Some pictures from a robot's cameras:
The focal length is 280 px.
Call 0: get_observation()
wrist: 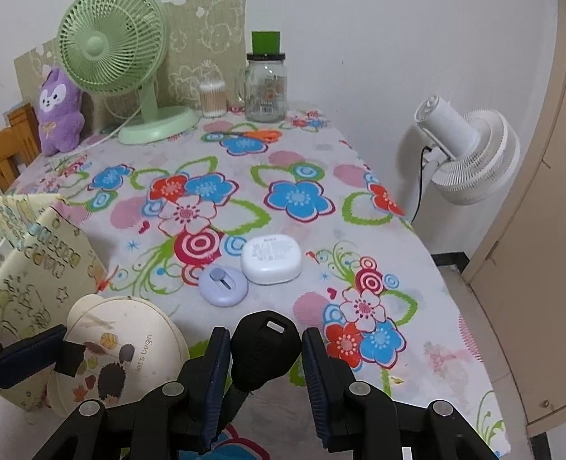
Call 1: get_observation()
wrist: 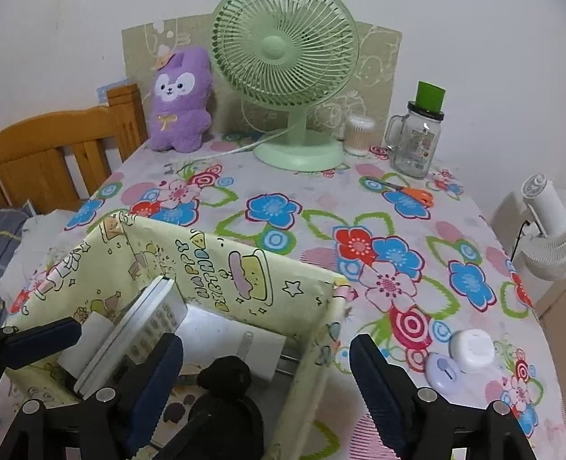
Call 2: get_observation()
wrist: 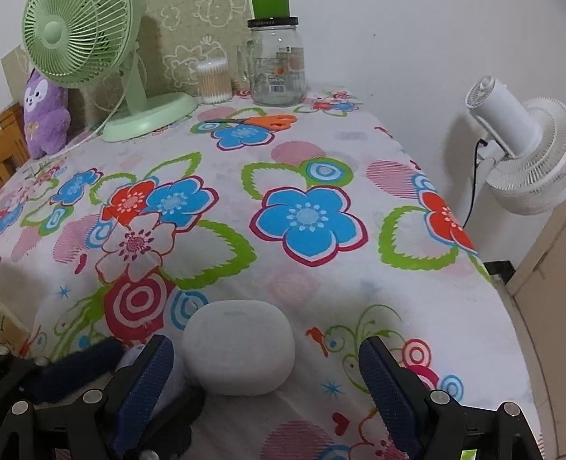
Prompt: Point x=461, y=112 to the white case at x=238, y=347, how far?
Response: 27.2 in.

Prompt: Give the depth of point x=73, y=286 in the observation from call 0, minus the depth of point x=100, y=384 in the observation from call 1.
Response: 1.6 in.

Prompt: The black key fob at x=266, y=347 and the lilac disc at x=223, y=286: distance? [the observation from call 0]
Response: 4.5 in.

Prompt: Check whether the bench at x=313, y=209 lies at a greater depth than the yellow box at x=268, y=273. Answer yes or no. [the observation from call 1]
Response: Yes.

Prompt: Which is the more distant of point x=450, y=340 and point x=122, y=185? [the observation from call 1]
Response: Point x=122, y=185.

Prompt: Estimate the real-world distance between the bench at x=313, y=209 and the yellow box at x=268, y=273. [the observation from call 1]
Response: 8.7 in.

